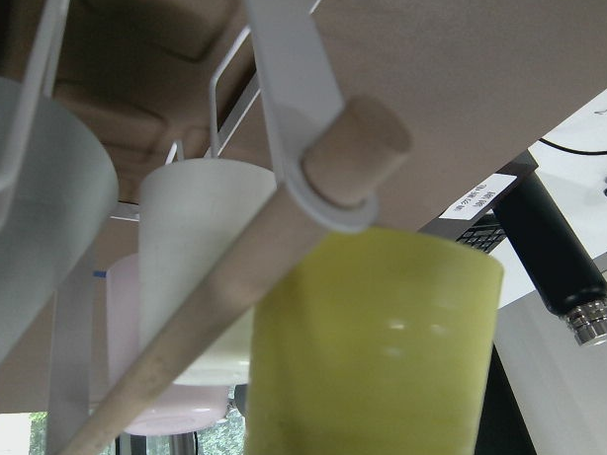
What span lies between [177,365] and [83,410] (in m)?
0.159

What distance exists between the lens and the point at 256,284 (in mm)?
97

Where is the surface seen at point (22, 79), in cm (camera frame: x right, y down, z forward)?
(-14.3, -7.6, 23.2)

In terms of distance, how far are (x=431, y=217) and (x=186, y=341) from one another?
365mm

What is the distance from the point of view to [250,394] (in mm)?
134

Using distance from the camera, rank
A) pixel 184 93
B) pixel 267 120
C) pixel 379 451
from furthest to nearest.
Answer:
1. pixel 184 93
2. pixel 379 451
3. pixel 267 120

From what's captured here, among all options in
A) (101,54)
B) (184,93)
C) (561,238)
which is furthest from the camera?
(561,238)

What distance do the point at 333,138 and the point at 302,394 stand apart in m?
0.070

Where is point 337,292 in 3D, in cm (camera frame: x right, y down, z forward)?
(0.8, 1.6, 11.2)

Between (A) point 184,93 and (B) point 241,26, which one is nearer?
(B) point 241,26

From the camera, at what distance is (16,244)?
0.128 meters

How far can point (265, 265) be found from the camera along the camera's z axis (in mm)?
92

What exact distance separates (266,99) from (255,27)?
0.070ft

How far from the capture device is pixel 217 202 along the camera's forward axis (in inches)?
7.25

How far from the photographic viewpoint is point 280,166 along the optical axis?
0.265ft

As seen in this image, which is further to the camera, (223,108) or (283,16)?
(223,108)

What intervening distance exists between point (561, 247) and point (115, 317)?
501mm

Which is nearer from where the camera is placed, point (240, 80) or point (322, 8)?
point (322, 8)

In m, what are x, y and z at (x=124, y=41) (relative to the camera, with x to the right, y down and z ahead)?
(-0.090, -0.093, 0.229)

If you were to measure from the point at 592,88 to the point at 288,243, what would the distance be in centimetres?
35.2

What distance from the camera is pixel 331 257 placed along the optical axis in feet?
0.375

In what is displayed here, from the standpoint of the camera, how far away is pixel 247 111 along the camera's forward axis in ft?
0.927

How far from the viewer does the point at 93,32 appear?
0.221 m
